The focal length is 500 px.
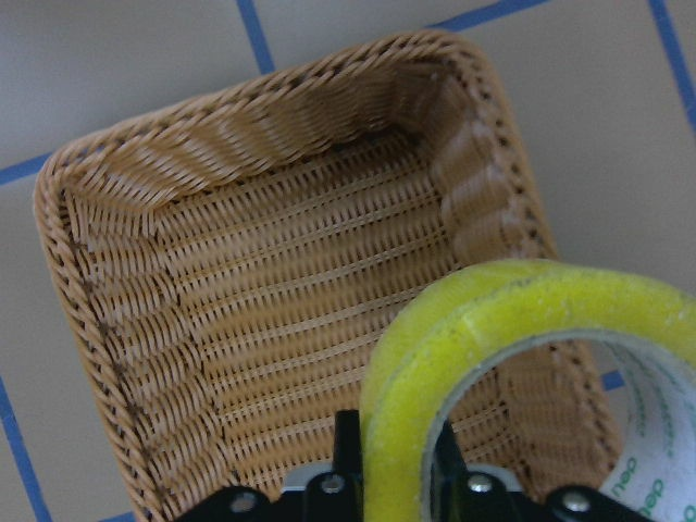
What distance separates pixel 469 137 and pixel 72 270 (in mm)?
215

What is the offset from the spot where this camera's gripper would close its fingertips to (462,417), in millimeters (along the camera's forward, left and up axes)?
(147, -56, -36)

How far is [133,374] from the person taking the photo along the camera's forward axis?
272 millimetres

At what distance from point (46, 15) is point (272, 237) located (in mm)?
204

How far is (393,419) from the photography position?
0.126 m

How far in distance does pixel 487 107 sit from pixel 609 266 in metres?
0.136

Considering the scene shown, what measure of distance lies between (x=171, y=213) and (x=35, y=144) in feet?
0.336

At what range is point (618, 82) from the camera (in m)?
0.305

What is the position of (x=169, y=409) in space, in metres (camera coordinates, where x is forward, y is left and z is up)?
(0.286, 0.103, -0.083)

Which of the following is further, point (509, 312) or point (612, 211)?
point (612, 211)

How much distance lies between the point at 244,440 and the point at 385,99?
0.727 ft

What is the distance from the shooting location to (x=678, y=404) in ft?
0.480

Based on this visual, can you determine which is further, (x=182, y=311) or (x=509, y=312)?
(x=182, y=311)

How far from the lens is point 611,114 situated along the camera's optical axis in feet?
1.004

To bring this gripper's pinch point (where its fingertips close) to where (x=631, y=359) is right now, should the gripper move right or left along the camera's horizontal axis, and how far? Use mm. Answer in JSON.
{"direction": "right", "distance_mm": 74}

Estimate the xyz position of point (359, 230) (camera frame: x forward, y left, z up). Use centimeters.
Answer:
(30.8, -0.5, 2.0)

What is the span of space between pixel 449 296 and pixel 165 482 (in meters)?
0.215

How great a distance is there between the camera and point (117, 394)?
10.22 inches

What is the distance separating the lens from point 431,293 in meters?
0.147

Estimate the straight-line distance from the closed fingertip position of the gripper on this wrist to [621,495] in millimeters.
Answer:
82

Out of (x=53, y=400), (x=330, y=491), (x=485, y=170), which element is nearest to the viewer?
(x=330, y=491)

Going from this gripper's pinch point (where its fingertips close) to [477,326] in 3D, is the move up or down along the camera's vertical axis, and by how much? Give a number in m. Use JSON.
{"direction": "up", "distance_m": 0.042}

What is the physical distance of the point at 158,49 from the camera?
31.8 centimetres

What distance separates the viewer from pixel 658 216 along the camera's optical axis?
0.307 meters

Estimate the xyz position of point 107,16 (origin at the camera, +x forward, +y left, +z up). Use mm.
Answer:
(319, 155, 156)

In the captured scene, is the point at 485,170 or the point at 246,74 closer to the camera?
the point at 485,170

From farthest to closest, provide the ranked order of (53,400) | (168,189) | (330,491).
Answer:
(53,400) > (168,189) > (330,491)
